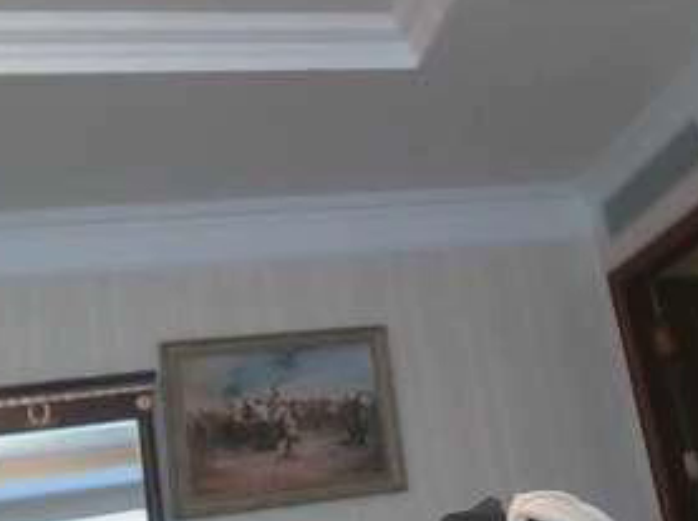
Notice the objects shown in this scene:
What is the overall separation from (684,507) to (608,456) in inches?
13.17

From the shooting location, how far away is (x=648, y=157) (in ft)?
11.721

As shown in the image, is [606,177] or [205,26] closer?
[205,26]

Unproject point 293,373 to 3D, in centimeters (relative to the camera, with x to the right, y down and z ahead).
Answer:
(-19.1, 40.6, 357.0)

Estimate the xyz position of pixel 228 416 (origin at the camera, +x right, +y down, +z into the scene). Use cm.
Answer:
(-41.0, 54.1, 346.6)

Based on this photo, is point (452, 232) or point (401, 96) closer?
point (401, 96)

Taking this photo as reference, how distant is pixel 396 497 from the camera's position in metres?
3.491

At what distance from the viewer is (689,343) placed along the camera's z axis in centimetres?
374.7

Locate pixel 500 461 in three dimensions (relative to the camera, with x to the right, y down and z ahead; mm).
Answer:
(560, 746, 3610)

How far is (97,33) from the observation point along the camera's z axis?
2737mm

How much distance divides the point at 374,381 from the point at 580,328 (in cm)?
87.8

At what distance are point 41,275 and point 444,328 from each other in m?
1.441

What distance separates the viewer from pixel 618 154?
370.5 cm

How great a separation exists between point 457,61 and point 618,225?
1212 millimetres

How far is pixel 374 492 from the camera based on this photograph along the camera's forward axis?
3.475 m

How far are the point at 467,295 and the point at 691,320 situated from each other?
883 mm

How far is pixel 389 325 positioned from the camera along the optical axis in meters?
3.707

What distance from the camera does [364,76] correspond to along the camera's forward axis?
9.714 ft

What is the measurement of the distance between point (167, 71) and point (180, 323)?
1.079 metres

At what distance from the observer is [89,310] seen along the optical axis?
11.502ft

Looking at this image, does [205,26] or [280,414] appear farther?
[280,414]
